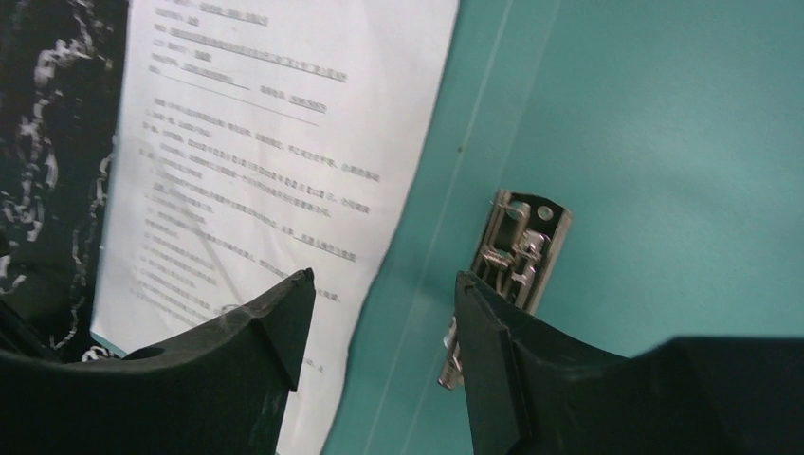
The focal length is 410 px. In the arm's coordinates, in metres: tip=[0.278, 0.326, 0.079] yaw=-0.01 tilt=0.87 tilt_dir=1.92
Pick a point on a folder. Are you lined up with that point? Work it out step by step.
Folder: pixel (645, 124)
Spot straight below the gripper: (432, 258)
Error right in the image ~ 0.091 m
Error up in the image ~ 0.060 m
Image right, in the arm's axes = (cos(yaw), sin(yaw)) = (cos(-0.01), sin(-0.01)) = (1.000, -0.010)
Image up, in the arm's axes = (-sin(yaw), cos(yaw)) = (0.010, 1.000)
Move = error right * image right + error up * image up = 0.091 * (1.000, -0.010) + 0.060 * (0.010, 1.000) = (0.092, 0.059) m
Target = tip + move = (0.278, 0.326) + (0.092, 0.059) = (0.370, 0.385) m
Distance to move = sqrt(0.092**2 + 0.059**2) = 0.109 m
Lined up (within 0.02 m)? 0.109 >= 0.02, so no
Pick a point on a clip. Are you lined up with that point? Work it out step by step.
Clip: pixel (517, 250)
Spot straight below the gripper: (432, 258)
Error right in the image ~ 0.042 m
Error up in the image ~ 0.006 m
Image right, in the arm's axes = (cos(yaw), sin(yaw)) = (cos(-0.01), sin(-0.01)) = (1.000, -0.010)
Image up, in the arm's axes = (-sin(yaw), cos(yaw)) = (0.010, 1.000)
Move = error right * image right + error up * image up = 0.042 * (1.000, -0.010) + 0.006 * (0.010, 1.000) = (0.042, 0.006) m
Target = tip + move = (0.278, 0.326) + (0.042, 0.006) = (0.320, 0.332) m
Distance to move = sqrt(0.042**2 + 0.006**2) = 0.042 m
Lined up (within 0.02 m)? 0.042 >= 0.02, so no
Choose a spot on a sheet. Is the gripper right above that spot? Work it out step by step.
Sheet: pixel (276, 142)
Spot straight below the gripper: (432, 258)
Error right in the image ~ -0.091 m
Error up in the image ~ 0.062 m
Image right, in the arm's axes = (cos(yaw), sin(yaw)) = (cos(-0.01), sin(-0.01)) = (1.000, -0.010)
Image up, in the arm's axes = (-sin(yaw), cos(yaw)) = (0.010, 1.000)
Move = error right * image right + error up * image up = -0.091 * (1.000, -0.010) + 0.062 * (0.010, 1.000) = (-0.090, 0.063) m
Target = tip + move = (0.278, 0.326) + (-0.090, 0.063) = (0.188, 0.389) m
Distance to move = sqrt((-0.090)**2 + 0.063**2) = 0.110 m
Lined up (within 0.02 m)? 0.110 >= 0.02, so no
